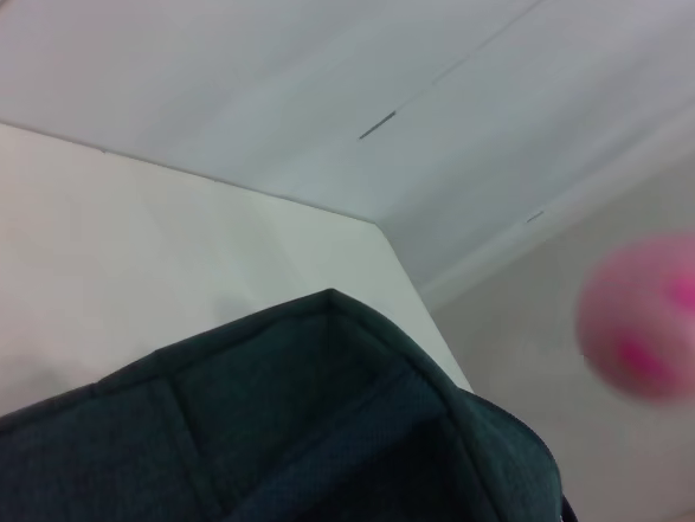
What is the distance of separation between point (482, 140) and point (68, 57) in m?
0.518

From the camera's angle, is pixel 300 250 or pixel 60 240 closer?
pixel 60 240

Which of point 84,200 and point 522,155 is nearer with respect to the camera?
point 84,200

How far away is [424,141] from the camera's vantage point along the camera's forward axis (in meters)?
0.758

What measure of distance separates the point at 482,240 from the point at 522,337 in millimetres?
296

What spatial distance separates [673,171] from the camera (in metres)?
1.343

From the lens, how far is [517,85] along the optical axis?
2.417 feet

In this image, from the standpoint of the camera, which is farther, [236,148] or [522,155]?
[522,155]

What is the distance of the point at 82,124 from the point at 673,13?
0.601 metres

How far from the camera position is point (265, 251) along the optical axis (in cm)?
63.3

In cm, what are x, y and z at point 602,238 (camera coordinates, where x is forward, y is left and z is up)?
(137.8, -48.3, 4.3)

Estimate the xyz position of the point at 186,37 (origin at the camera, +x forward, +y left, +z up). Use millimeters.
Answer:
(445, 98, 137)

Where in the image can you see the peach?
[664, 314]

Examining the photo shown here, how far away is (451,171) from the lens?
0.873m

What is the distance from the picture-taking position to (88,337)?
1.315 ft

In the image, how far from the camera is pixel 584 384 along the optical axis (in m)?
1.388

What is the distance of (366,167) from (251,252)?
19.5 cm

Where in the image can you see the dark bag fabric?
[310, 439]

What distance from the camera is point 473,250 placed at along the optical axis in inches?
49.24
